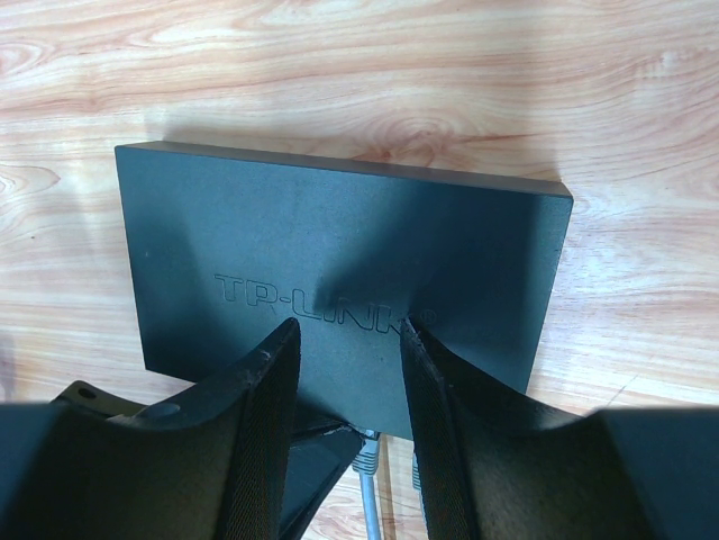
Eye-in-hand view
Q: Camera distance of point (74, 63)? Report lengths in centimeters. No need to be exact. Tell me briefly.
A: 18cm from the camera.
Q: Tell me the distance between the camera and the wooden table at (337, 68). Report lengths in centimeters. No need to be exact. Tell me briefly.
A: Around 15cm.
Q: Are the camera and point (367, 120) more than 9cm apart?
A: Yes.
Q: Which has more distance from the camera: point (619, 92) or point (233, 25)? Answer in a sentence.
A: Point (233, 25) is more distant.
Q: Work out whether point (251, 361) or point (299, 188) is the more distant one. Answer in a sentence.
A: Point (299, 188) is further.
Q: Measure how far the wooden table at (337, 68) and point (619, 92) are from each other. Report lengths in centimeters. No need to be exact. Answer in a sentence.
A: I get 9cm.
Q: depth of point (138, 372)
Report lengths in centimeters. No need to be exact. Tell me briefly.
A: Maybe 24cm.
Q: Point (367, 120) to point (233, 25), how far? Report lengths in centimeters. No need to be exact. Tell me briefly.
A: Just about 6cm.
